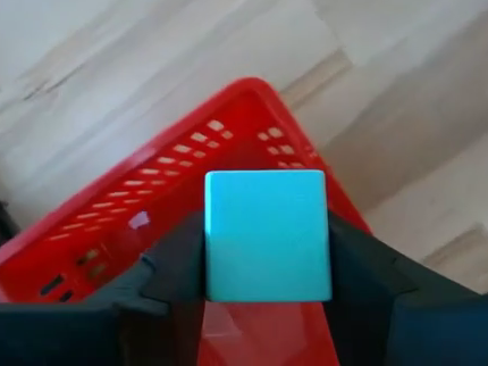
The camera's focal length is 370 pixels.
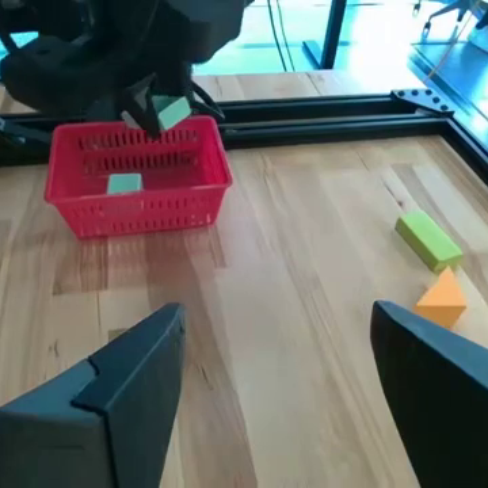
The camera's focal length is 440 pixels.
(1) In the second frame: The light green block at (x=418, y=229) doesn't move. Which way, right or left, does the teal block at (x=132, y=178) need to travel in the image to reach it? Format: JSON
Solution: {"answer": "right"}
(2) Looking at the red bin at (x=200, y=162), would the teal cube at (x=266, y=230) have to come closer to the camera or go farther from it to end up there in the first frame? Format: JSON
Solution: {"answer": "farther"}
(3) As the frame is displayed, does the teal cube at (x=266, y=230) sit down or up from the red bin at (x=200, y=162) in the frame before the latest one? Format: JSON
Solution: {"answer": "down"}
